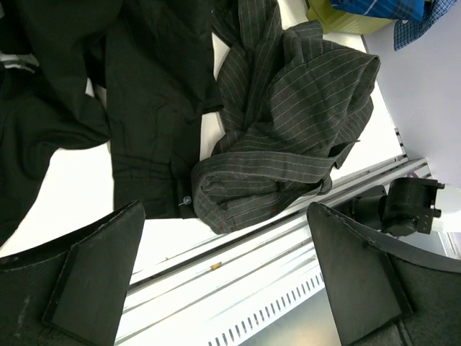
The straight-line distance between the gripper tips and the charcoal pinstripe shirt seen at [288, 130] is 9.5 inches.
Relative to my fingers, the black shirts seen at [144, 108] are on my left.
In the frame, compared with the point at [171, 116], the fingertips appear lower.
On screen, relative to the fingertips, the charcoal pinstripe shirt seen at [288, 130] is higher.
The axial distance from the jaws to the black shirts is 8.2 inches.
